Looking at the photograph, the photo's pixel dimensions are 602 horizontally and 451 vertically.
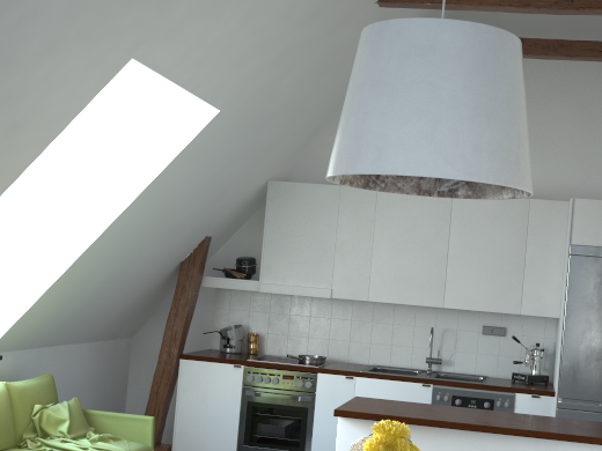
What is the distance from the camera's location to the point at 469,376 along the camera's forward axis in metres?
8.30

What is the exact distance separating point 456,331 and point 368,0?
2964 mm

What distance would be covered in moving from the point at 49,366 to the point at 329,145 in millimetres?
2948

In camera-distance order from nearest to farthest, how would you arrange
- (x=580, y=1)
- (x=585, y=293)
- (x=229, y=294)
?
(x=580, y=1)
(x=585, y=293)
(x=229, y=294)

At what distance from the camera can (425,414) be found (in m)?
5.57

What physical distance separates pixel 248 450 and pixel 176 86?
3.43m

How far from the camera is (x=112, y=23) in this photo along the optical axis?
4.59 meters

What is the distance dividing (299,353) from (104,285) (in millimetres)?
2036

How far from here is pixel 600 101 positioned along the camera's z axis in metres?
8.28

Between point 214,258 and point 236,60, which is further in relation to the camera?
point 214,258

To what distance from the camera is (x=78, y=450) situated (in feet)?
20.3

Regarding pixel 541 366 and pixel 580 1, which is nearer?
pixel 580 1

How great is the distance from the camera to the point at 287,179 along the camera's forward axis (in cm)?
880

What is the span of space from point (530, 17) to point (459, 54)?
558cm

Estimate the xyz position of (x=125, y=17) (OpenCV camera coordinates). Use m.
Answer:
(-0.78, -0.92, 4.63)

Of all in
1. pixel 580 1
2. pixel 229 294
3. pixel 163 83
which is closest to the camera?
pixel 163 83

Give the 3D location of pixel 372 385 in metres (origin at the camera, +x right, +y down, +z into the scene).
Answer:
(0.54, 1.22, 7.78)

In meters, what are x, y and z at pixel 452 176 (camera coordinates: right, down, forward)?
(0.46, -0.15, 3.11)

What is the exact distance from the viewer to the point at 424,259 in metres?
8.05

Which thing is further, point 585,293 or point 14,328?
point 585,293

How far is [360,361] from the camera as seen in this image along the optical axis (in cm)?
856

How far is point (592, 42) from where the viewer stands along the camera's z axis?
25.9 feet

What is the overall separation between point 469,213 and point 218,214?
1964 millimetres
